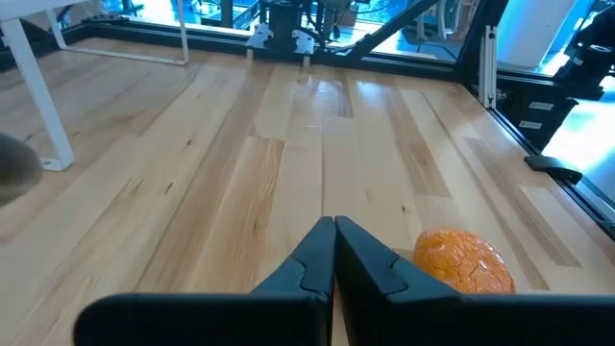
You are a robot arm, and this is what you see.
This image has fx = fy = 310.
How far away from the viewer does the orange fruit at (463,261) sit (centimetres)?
18.3 centimetres.
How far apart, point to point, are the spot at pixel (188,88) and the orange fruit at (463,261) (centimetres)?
41.3 centimetres.
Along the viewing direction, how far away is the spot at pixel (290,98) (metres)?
0.460 metres.
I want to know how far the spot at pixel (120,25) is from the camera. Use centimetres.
60.3 centimetres.
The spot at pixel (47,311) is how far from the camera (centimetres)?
18.0 centimetres.
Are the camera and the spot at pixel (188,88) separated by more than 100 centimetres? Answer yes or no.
No.
